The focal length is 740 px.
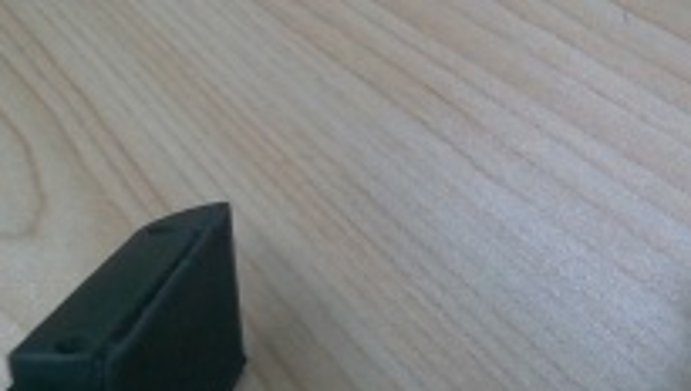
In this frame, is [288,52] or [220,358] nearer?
[220,358]

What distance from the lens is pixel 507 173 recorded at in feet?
0.372

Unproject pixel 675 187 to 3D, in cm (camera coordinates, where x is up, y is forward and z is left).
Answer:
(0.1, 10.9, -5.1)

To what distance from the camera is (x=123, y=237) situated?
0.116 meters

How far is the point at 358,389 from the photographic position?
0.320ft

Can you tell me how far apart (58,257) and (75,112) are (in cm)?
2.8

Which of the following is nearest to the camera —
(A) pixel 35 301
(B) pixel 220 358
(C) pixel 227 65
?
(B) pixel 220 358

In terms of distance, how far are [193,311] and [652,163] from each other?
0.245ft

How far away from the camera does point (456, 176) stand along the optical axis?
114mm

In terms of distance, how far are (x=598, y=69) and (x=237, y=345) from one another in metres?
0.075

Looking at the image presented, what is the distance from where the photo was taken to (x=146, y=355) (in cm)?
6.7

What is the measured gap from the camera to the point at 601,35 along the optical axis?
0.126 meters

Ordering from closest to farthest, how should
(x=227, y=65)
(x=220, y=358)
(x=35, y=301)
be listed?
(x=220, y=358), (x=35, y=301), (x=227, y=65)

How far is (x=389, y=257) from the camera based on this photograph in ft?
0.354

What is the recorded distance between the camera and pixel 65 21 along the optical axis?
14.1 cm

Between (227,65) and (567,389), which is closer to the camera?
(567,389)

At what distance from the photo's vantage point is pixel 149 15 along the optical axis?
0.457 ft

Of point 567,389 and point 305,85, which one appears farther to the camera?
point 305,85

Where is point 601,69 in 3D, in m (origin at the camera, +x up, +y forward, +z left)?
(0.022, 0.122, -0.044)

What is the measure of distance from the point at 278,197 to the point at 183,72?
1.26 inches

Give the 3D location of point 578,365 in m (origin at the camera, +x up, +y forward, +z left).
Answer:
(-0.023, 0.096, -0.031)

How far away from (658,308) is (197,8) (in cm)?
9.6
